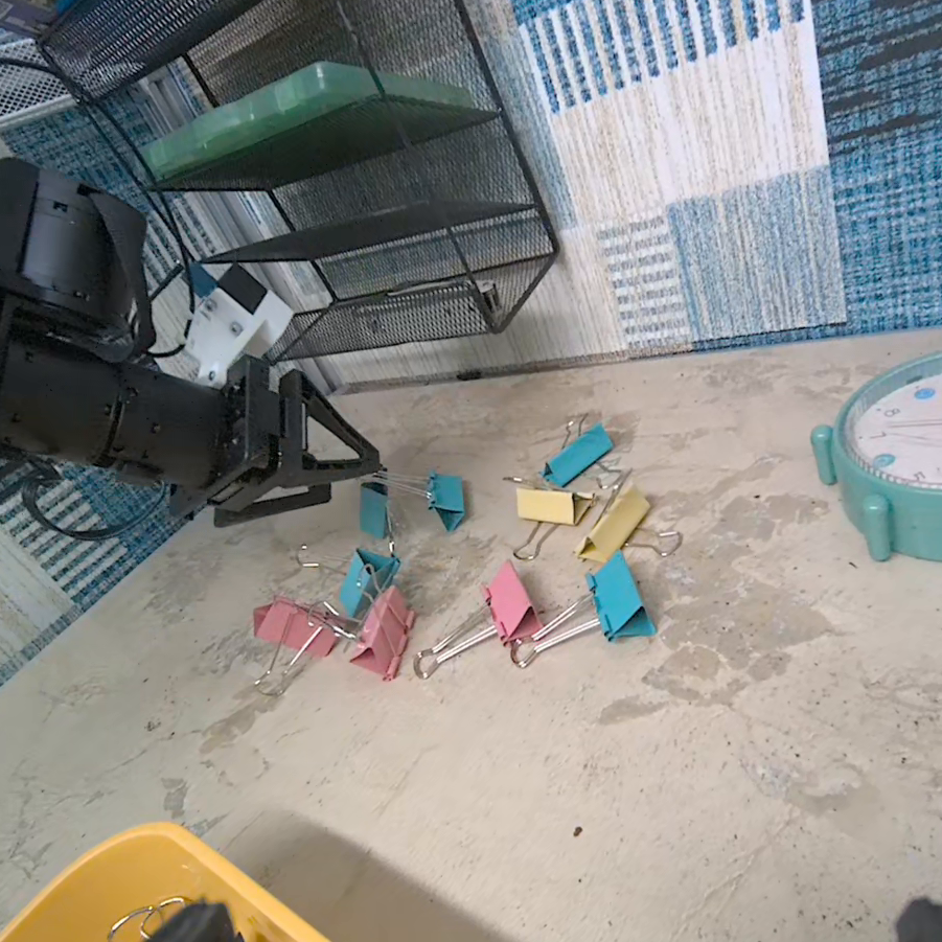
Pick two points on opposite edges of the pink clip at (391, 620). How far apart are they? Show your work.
True size ≈ 4.9 cm
Edges: (372, 670), (402, 593)
Apparent size = sqrt((402 - 372)^2 + (670 - 593)^2) = 83 px
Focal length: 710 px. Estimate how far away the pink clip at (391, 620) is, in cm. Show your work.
Depth = focal length * true size / apparent size = 710 * 4.9 / 83 = 41.9 cm
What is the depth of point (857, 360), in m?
0.505
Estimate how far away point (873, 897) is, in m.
0.244
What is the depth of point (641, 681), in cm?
35.5
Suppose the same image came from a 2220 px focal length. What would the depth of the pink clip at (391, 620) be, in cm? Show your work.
Depth = focal length * true size / apparent size = 2220 * 4.9 / 83 = 131.1 cm
